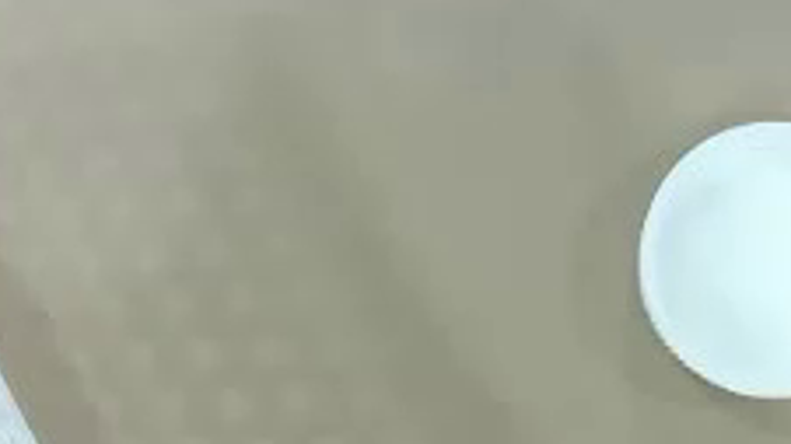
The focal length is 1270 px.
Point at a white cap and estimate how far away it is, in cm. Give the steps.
Location: (778, 249)
Edges: (773, 124), (773, 396)
Size in pixels = 396 − 124 = 272 px
True size ≈ 5.3 cm
Distance from the camera = focal length × true size / size in pixels = 1270 × 5.3 / 272 = 24.7 cm
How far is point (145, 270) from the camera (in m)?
0.261
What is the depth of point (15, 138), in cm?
26.8
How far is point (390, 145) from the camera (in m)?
0.259
